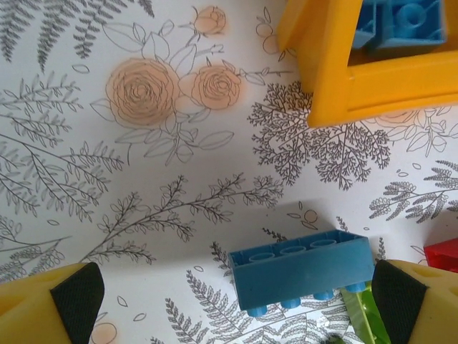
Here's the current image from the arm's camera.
Using top-left origin pixel coordinates, which of the half-cropped blue lego at (406, 23) or the green lego at (363, 312) has the minimum vertical coordinate?
the half-cropped blue lego
Pulling a blind down over this picture from the top, which disappears first: the green lego at (363, 312) or the half-cropped blue lego at (406, 23)?
the half-cropped blue lego
To tow the green lego at (363, 312) toward the nearer side edge of the picture, do you pull it left?
no
Compared with the spot now at the image centre, does the half-cropped blue lego at (406, 23) slip out of the picture earlier or later when the camera turns right?
later
